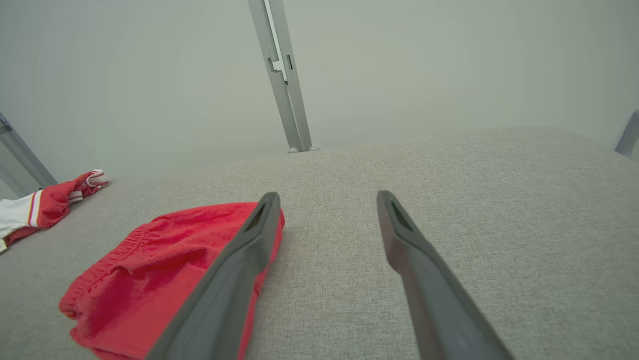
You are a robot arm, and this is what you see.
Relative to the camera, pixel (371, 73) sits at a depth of 633 mm.
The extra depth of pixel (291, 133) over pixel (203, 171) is 306 mm.
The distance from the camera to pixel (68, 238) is 341 mm.
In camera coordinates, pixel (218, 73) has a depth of 673 mm.
